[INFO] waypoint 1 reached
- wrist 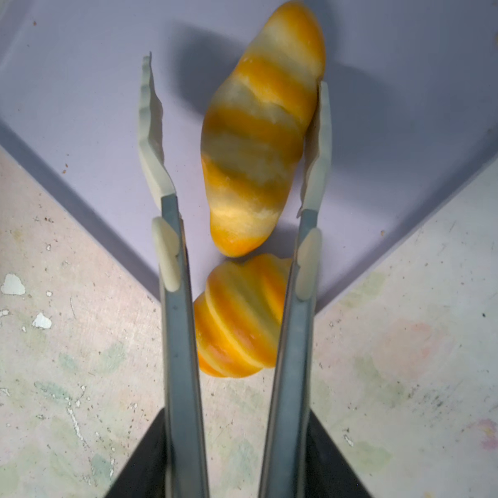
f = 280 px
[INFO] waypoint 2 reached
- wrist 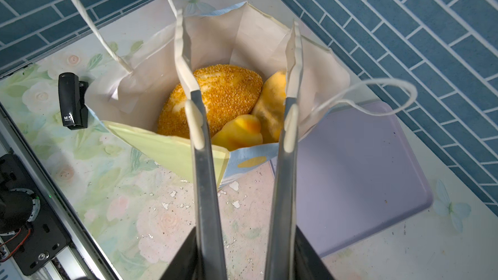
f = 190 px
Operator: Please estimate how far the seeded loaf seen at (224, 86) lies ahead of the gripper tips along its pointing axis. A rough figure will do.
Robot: Roughly 6 inches
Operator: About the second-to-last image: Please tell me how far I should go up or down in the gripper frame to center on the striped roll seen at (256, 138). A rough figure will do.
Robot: 3 inches up
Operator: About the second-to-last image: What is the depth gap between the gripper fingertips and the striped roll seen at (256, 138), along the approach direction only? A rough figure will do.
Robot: Roughly 3 inches
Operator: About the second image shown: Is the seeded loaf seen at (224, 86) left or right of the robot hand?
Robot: Left
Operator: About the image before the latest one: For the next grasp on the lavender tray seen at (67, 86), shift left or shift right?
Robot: Left
